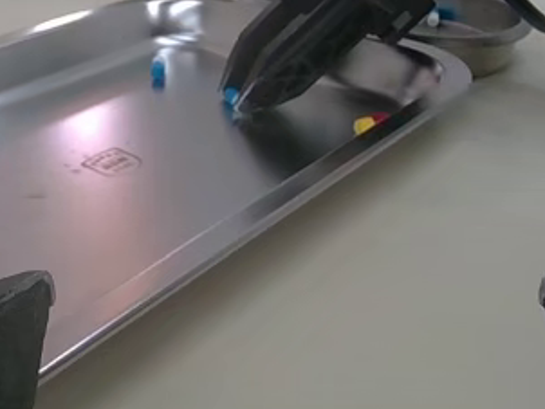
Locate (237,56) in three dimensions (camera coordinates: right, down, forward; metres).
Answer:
(-0.017, -0.072, 0.348)

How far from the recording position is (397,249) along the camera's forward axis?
0.253m

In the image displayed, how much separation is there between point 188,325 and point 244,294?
2.3 cm

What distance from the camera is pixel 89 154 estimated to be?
31.1 cm

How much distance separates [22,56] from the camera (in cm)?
36.1

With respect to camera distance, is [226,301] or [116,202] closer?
[226,301]

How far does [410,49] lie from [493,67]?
74 millimetres

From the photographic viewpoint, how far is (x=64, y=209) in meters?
0.272

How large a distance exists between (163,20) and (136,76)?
0.212 ft

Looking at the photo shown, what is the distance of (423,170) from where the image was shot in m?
0.305

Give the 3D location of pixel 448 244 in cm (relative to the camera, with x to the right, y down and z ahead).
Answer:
(6.3, 1.4, 25.7)

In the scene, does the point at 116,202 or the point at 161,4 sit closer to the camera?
the point at 116,202

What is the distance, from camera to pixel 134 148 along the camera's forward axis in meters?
0.316

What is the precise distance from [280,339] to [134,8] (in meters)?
0.276

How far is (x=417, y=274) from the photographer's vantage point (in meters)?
0.240

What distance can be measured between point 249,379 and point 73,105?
21.2 cm

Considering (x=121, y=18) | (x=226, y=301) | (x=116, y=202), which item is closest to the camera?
(x=226, y=301)

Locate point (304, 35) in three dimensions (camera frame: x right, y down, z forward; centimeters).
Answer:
(1.4, -7.7, 32.9)

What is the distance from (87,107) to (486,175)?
19.3 centimetres

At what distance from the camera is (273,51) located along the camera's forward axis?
1.095ft

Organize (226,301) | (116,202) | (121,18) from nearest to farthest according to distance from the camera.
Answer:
(226,301) < (116,202) < (121,18)

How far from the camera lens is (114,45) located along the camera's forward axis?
41.1 cm
